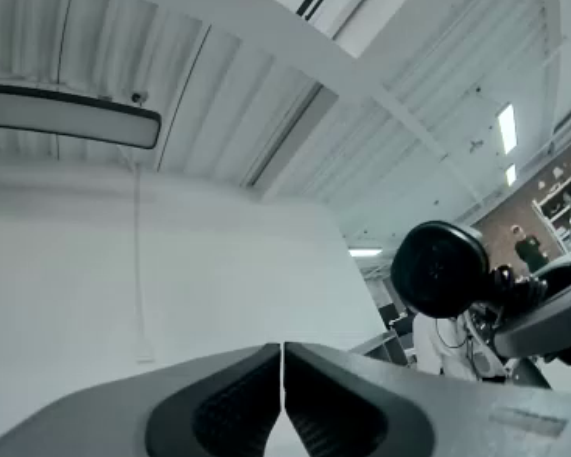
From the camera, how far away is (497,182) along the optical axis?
409.5 centimetres

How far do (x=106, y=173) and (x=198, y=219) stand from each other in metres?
0.714

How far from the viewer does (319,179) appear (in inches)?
93.24

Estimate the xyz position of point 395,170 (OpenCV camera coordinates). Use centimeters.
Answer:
(134.0, -71.3, 265.3)

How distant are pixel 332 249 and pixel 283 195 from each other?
28.67 inches

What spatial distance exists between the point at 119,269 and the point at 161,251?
0.880 feet

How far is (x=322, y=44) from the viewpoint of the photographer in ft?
3.348

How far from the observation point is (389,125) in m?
1.985

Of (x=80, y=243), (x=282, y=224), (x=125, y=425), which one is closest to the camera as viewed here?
(x=125, y=425)

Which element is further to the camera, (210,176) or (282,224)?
(282,224)

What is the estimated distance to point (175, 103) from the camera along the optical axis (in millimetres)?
1254

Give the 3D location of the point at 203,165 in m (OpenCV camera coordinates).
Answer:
(-0.641, -0.491, 1.742)

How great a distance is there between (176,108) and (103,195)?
0.710 meters

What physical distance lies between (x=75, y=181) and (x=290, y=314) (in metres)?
1.667

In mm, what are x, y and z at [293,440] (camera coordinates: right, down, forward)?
(39, 1182, 1040)

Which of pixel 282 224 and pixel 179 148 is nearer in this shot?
pixel 179 148

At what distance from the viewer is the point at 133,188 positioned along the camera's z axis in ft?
4.624

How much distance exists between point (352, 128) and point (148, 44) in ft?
5.292

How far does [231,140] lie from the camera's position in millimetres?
1643

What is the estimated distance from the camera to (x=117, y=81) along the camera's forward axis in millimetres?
1007

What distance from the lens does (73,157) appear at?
123.9cm

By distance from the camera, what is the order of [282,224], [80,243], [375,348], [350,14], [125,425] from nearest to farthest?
[125,425]
[80,243]
[350,14]
[375,348]
[282,224]
